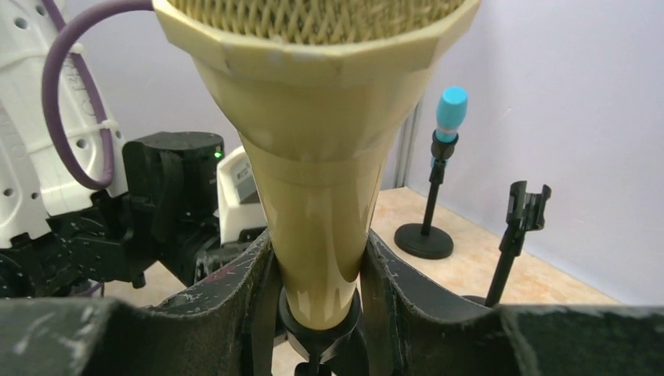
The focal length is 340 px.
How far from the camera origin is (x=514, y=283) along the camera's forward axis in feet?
1.835

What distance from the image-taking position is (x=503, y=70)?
2.274 feet

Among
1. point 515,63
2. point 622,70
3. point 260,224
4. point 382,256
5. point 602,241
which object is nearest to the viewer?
point 382,256

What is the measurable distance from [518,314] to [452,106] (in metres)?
0.506

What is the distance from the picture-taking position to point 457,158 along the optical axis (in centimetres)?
81.9

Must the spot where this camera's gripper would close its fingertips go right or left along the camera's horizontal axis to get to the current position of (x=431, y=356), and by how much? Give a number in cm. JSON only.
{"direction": "right", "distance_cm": 2.0}

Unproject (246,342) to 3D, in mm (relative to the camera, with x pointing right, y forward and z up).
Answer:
(-20, 79, -36)

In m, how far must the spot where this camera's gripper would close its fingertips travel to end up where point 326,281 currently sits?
0.032

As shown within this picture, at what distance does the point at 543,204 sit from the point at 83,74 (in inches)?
17.39

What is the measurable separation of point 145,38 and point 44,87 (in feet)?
1.391

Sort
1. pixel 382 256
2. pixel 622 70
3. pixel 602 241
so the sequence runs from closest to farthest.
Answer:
pixel 382 256, pixel 622 70, pixel 602 241

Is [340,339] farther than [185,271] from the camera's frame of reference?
No

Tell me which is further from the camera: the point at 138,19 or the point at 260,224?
the point at 138,19

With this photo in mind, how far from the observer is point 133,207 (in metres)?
0.256

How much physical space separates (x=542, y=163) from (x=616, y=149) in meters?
0.119

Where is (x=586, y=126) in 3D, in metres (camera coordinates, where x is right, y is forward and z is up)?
(0.440, 0.580, 0.110)

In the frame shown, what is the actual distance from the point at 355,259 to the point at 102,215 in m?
0.227

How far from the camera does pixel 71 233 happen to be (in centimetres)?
26.5

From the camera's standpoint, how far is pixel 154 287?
1.572 feet

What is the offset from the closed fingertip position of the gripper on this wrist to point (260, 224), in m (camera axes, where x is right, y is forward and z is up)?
(-0.041, 0.063, -0.001)

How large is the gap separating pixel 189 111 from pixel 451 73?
59.3 centimetres

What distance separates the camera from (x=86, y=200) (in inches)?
9.89

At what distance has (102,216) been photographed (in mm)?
253

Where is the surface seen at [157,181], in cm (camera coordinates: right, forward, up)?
(-12.4, 23.9, 0.6)

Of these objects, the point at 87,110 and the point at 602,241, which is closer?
the point at 87,110

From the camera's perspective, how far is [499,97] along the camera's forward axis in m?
0.709

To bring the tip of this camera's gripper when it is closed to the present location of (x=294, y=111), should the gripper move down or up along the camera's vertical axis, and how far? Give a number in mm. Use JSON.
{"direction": "up", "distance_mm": 35}
